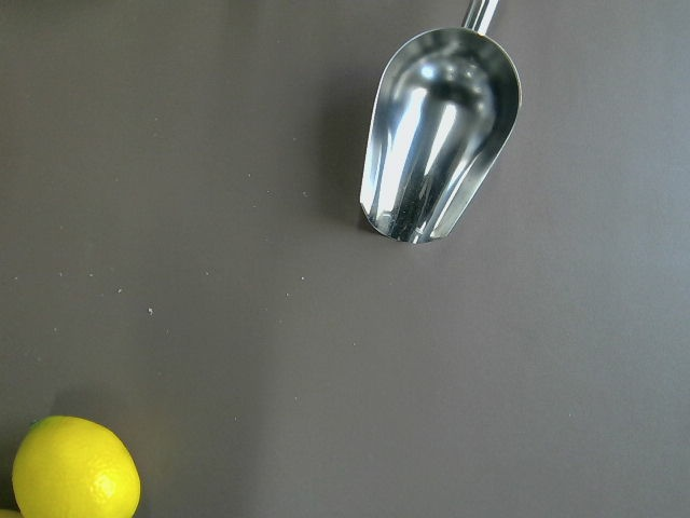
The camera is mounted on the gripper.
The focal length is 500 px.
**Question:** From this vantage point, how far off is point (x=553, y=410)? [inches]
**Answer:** 14.3 in

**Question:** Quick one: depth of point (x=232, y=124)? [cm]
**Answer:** 37.7 cm

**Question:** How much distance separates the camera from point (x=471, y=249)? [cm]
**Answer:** 37.2 cm

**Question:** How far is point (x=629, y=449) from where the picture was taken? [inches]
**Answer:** 14.3 in

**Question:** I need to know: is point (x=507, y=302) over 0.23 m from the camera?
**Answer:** Yes

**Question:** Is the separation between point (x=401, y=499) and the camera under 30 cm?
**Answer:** No

